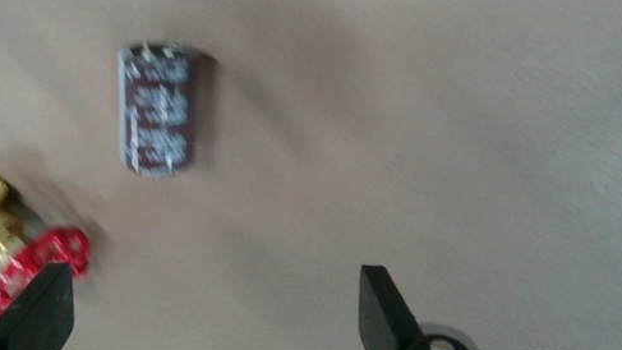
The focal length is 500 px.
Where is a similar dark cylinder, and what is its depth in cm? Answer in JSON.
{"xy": [161, 111], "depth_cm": 18.2}
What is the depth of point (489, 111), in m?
0.177
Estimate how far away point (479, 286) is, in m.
0.201
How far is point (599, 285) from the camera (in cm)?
18.7
